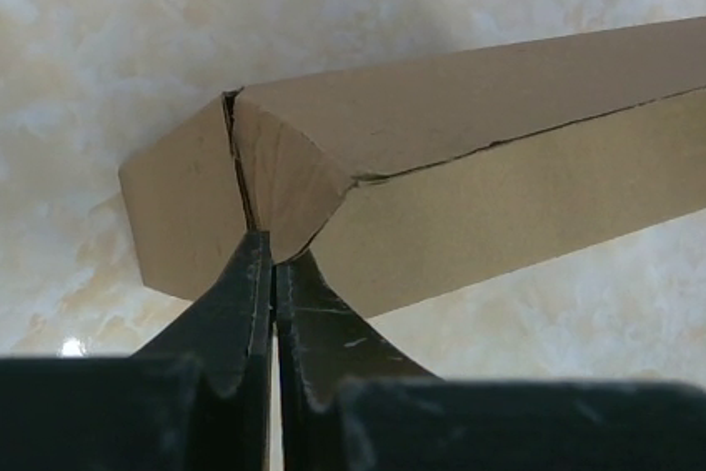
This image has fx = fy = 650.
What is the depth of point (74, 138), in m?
0.32
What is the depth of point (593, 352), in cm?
42.2
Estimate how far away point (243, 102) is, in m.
0.18
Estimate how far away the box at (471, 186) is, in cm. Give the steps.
Real size: about 7.2 cm
Opposite edges: (451, 53), (486, 277)
Size in the image = sqrt((486 - 451)^2 + (277 - 53)^2) = 227 px
Depth = focal length * real size / size in the image = 650 * 7.2 / 227 = 20.6 cm
